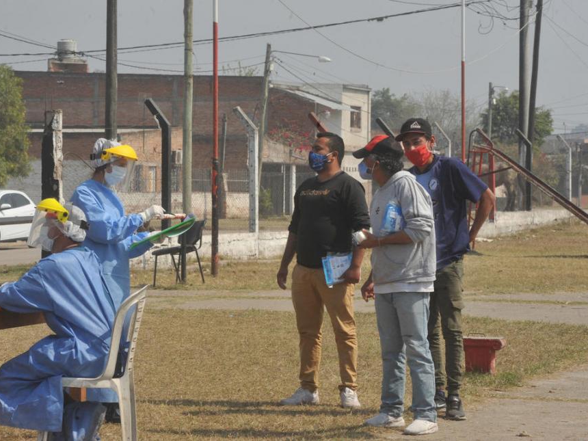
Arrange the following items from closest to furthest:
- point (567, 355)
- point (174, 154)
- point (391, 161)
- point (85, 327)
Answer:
point (85, 327) < point (391, 161) < point (567, 355) < point (174, 154)

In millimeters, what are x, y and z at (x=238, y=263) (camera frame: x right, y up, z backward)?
(-1127, -871, -19548)

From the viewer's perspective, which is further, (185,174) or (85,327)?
(185,174)

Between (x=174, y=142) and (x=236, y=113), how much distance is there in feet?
92.9

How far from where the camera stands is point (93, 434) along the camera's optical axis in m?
5.42

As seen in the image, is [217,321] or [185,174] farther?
[185,174]

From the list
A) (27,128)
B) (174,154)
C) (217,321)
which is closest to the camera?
(217,321)

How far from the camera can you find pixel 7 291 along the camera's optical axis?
522 cm

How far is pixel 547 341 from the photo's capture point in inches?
397

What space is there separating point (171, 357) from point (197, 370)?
0.75 m

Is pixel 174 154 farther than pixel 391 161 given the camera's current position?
Yes

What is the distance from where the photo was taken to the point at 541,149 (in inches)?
2738

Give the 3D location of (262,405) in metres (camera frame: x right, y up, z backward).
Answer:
(-0.23, -1.36, -7.13)

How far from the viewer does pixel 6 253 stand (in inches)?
946

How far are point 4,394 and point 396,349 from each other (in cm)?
250

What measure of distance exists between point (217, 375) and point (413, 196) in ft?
9.75

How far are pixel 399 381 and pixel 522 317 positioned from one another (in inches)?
241

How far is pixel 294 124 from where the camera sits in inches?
2104

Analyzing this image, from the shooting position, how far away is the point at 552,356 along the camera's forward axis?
920cm

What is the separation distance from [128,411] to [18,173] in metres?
34.3

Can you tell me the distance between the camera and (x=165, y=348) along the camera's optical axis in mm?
9807

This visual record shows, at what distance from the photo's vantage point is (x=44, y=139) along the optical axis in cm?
1408

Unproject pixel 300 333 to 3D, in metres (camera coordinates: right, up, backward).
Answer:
(0.05, -0.85, -7.29)
